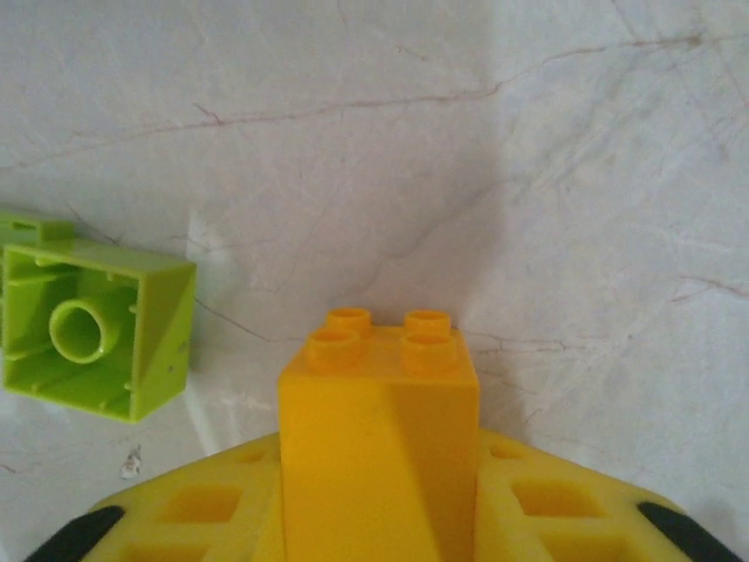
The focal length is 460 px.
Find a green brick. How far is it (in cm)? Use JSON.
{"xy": [97, 322], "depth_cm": 9.1}
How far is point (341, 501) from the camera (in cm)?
7.4
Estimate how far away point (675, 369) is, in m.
0.094
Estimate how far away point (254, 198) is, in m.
0.104
